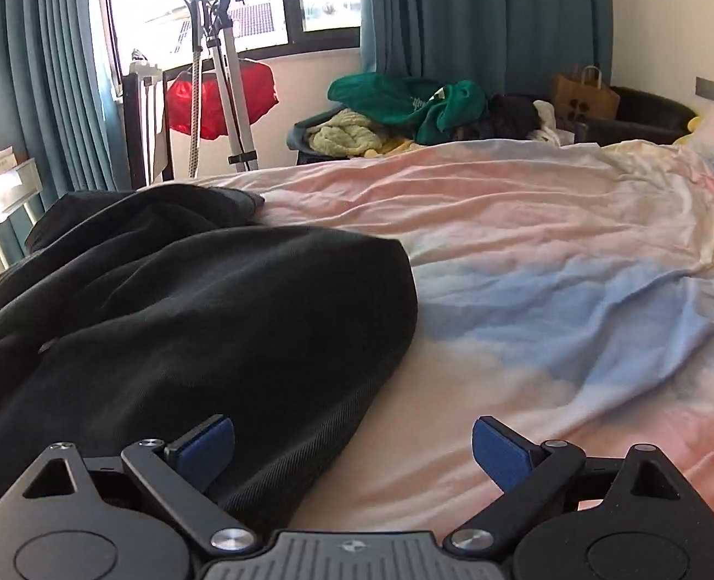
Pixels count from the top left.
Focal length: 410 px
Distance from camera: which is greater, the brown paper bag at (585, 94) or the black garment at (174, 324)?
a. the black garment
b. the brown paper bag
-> b
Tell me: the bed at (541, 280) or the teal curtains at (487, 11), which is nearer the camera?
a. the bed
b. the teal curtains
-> a
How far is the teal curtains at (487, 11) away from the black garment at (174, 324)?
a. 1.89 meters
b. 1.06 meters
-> a
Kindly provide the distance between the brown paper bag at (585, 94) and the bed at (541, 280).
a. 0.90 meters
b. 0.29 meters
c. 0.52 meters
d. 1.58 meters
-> d
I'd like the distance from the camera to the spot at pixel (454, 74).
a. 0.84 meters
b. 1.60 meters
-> b
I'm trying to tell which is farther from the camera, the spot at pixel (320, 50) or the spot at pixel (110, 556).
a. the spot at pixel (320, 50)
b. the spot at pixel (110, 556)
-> a
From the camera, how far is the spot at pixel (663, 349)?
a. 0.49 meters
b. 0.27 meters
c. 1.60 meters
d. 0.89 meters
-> b
